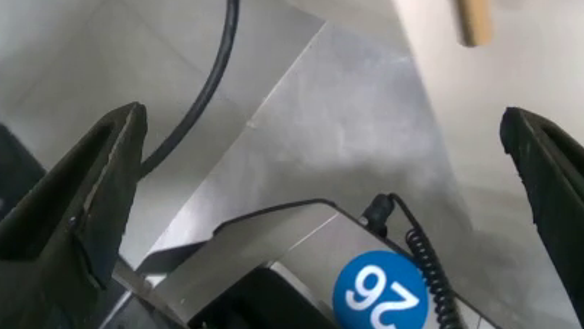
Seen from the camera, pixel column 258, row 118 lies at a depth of 90.4 centimeters.
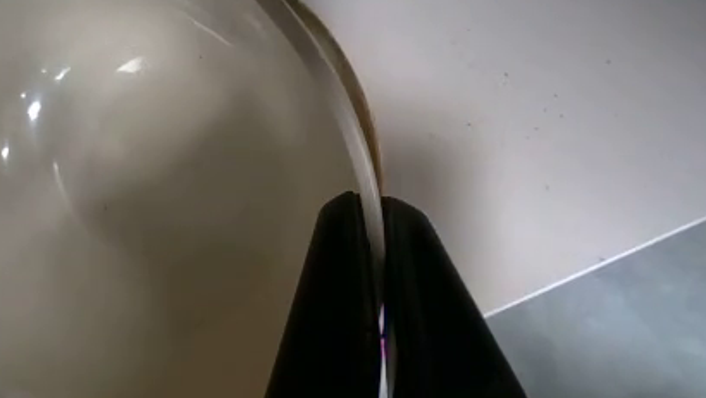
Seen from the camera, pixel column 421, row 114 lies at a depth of 18.9 centimeters.
